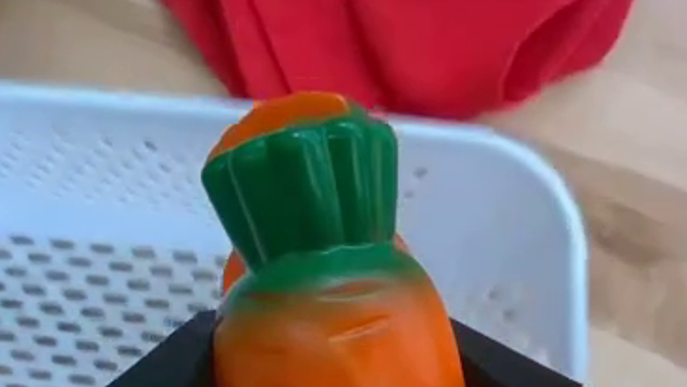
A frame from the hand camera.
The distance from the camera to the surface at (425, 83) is 21.0 cm.
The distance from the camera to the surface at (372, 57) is 21.9 cm.
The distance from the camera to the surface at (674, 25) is 23.7 cm.
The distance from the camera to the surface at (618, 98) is 22.9 cm.
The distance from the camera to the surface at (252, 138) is 8.9 cm.
